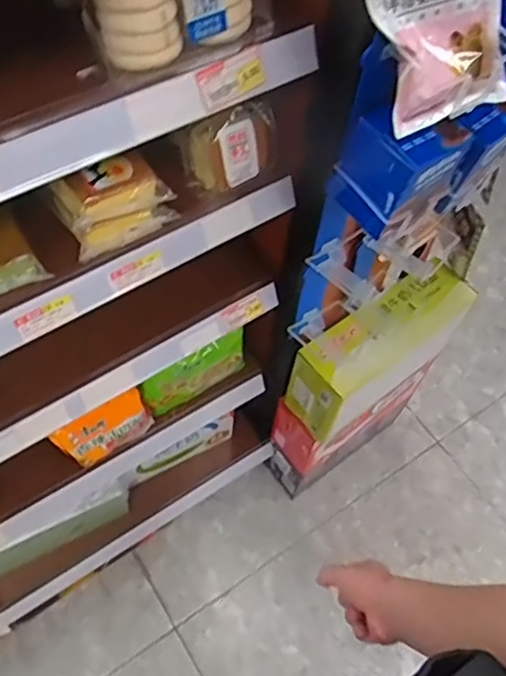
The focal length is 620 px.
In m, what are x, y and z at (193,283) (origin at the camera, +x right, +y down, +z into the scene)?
(-0.101, -0.093, 1.037)

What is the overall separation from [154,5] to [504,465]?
1520mm

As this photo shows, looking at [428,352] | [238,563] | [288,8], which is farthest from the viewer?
[238,563]

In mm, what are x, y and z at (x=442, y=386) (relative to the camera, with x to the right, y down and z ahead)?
(539, 136, 1770)

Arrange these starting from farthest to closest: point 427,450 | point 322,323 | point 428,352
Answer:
point 427,450
point 428,352
point 322,323

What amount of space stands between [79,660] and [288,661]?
0.466 m

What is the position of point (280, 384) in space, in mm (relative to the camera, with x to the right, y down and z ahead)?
(56, 94, 1254)

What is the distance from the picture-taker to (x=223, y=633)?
4.668ft

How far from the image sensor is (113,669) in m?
1.369

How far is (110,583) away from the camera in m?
1.459

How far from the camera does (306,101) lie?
73.4 centimetres

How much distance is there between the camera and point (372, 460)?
164.3cm

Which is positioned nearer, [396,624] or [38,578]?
[396,624]

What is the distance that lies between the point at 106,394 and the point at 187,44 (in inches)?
19.90

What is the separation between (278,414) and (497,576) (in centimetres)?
68.6

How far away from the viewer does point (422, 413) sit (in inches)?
67.78

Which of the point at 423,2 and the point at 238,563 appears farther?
the point at 238,563

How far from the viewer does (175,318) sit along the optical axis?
1076mm

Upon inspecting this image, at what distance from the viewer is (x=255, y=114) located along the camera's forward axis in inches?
27.93

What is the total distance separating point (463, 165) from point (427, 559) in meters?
1.130

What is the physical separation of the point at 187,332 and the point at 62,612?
89.9 centimetres

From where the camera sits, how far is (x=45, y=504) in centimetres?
113.9

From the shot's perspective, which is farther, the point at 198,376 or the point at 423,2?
the point at 198,376
